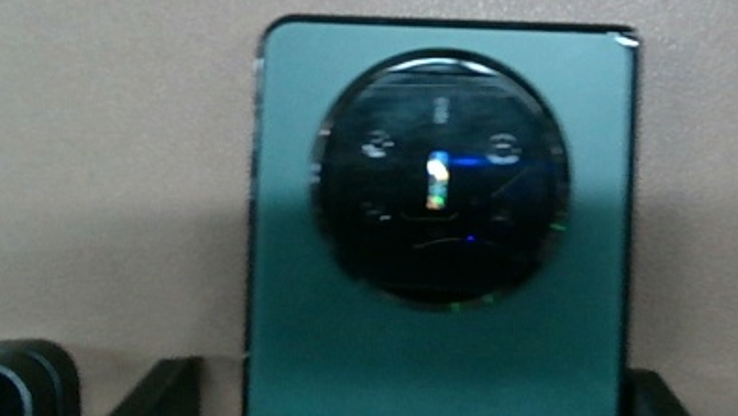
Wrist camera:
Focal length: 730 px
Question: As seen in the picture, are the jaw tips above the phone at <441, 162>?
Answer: no

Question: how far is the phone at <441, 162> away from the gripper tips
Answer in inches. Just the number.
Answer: 2.7

